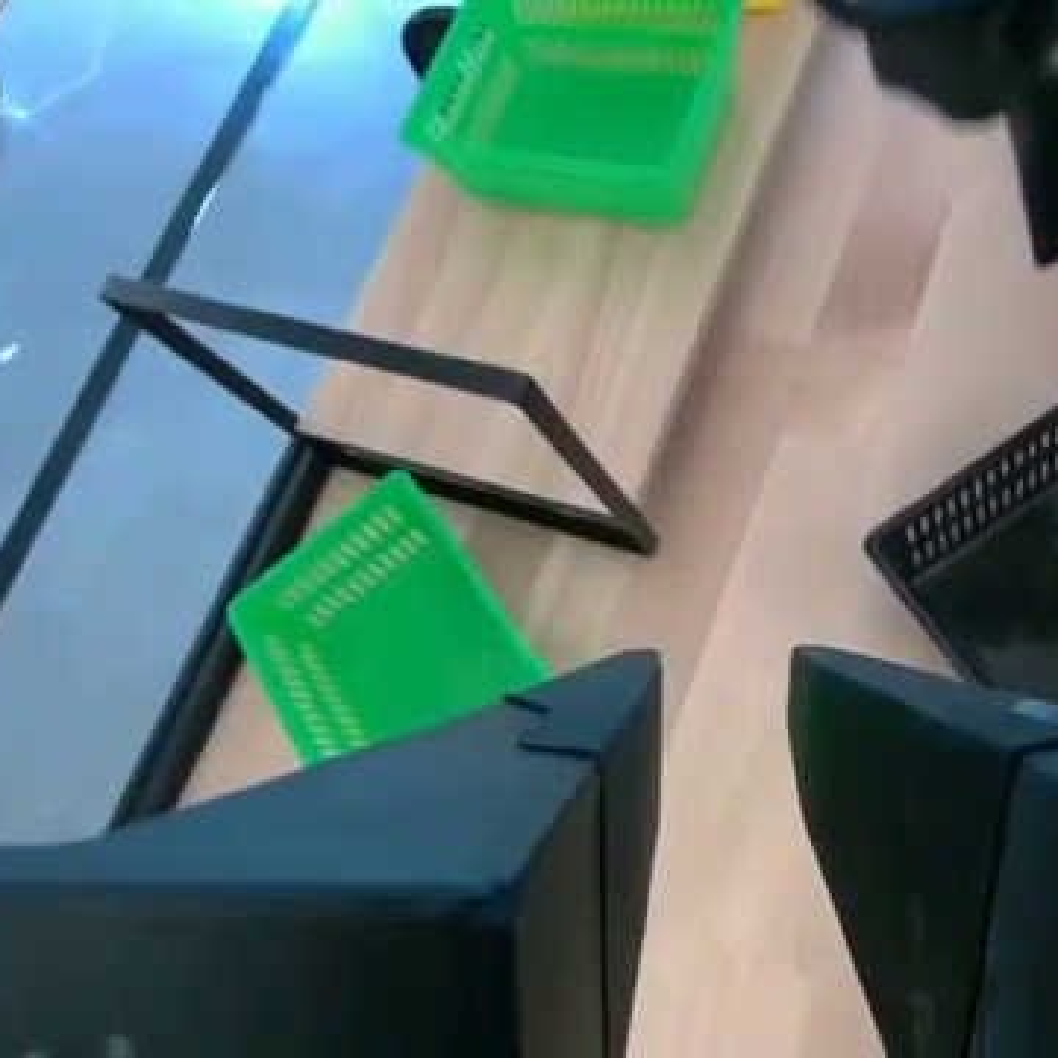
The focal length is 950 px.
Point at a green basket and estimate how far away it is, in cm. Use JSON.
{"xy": [377, 636], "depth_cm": 49.0}
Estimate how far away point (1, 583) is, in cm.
159.3
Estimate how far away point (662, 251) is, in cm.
47.9
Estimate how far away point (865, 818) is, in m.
0.084
